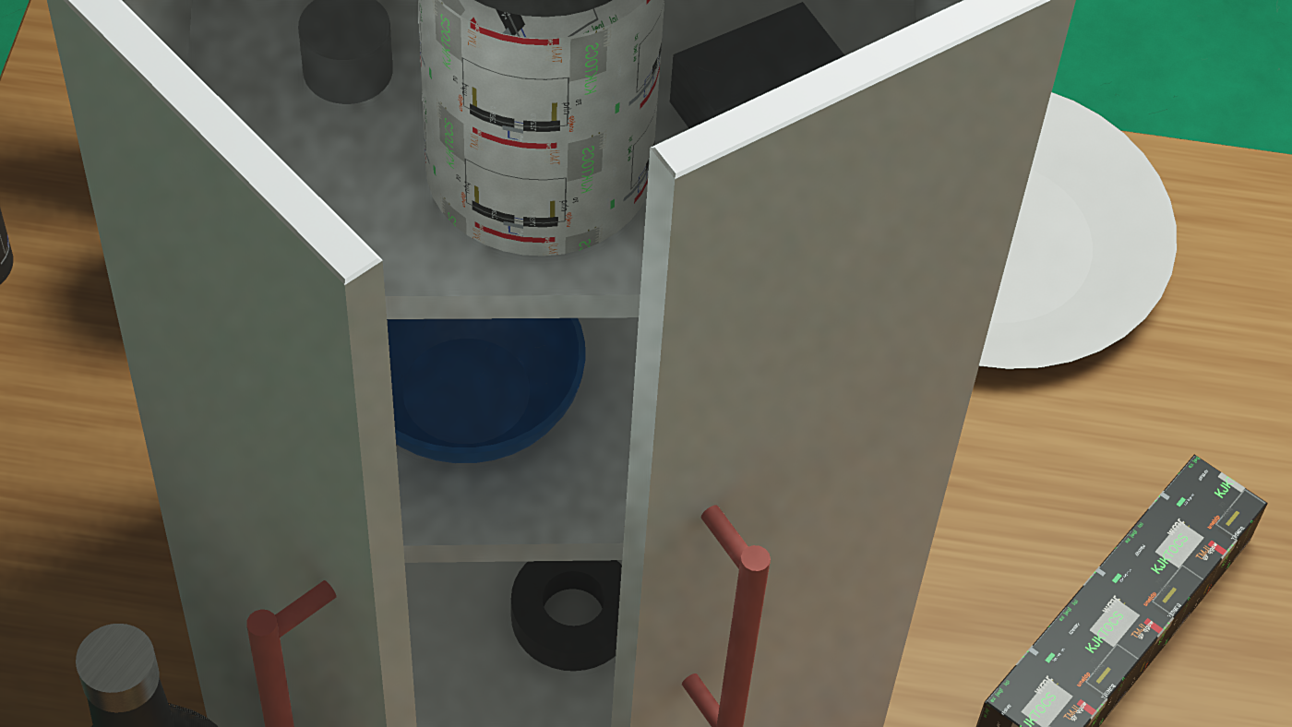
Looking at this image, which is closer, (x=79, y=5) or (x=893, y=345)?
(x=79, y=5)

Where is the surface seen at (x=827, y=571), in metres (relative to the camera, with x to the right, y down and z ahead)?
(0.076, 0.088, 1.082)

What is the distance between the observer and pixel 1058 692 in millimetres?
1293

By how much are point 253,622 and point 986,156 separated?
30.9cm

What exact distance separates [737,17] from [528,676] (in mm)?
404

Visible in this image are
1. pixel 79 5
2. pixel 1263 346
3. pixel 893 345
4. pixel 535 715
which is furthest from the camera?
pixel 1263 346

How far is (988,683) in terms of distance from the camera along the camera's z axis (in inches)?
52.76

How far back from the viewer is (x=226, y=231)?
80.9cm

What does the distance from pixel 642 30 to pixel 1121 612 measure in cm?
53.9

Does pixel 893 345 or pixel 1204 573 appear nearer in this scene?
pixel 893 345

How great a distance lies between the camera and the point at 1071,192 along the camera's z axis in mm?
1520

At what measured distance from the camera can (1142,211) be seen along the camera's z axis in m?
1.498

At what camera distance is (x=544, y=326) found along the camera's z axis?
46.65 inches

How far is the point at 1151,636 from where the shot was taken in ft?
4.308

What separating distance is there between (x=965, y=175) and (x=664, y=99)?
0.631 feet

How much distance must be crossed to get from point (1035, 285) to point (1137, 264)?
59 mm

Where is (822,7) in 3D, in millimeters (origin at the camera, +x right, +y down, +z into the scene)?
(74, -148, 1072)

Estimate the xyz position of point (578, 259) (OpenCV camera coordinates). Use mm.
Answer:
(-26, -40, 994)

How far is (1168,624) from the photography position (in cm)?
131.8

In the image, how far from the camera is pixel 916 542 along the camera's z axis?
1.114 meters

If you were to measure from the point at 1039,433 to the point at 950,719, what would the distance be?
18.8 cm

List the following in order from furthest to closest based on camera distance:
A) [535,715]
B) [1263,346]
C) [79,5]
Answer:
1. [1263,346]
2. [535,715]
3. [79,5]
